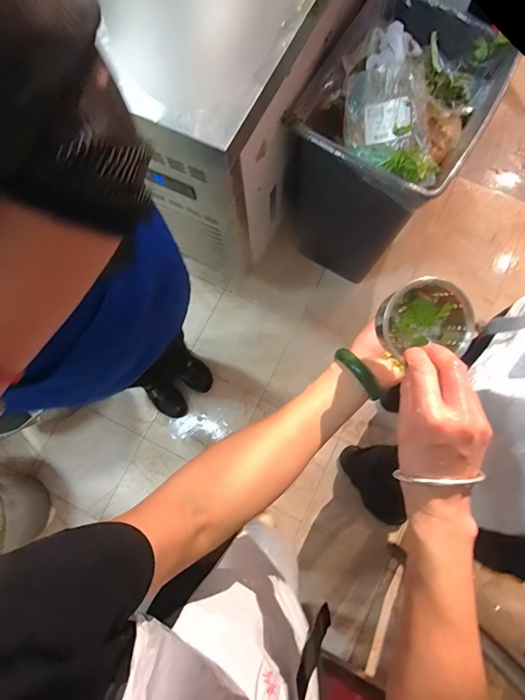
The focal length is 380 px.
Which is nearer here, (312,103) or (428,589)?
(428,589)

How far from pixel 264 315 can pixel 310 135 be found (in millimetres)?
650

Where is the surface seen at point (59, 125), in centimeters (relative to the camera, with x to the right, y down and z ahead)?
(-12.0, -13.3, 22.3)

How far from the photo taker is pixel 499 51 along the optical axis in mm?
878

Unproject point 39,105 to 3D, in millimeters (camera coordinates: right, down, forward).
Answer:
(-127, -140, 216)

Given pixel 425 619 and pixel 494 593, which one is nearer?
pixel 425 619

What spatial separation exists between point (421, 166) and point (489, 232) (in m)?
0.744

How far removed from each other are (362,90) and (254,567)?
0.967 metres

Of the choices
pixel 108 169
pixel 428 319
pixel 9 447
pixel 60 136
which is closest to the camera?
pixel 60 136

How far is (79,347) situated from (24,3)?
0.321 metres

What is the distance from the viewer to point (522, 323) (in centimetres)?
43.1

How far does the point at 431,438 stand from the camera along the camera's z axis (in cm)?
27.1

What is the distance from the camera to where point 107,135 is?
0.783ft

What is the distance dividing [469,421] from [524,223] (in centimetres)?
143.9

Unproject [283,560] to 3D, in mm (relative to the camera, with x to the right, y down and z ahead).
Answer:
(41, 405, 725)

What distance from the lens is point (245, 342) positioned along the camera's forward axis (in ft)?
4.453

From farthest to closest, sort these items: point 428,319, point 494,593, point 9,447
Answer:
point 9,447, point 494,593, point 428,319

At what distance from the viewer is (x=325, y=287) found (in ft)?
4.645

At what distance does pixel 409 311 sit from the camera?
1.138 feet

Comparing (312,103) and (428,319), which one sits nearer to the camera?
(428,319)

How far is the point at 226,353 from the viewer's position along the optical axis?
1358 millimetres

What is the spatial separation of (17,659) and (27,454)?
137.1 cm

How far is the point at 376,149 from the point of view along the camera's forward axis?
0.862 metres
